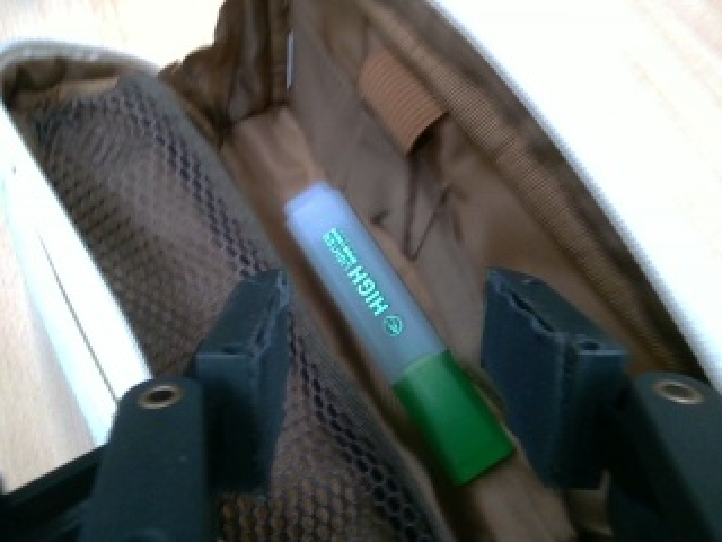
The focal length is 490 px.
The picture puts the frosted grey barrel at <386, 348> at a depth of seventeen centimetres.
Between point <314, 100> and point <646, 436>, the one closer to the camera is point <646, 436>.
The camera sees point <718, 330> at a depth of nineteen centimetres.
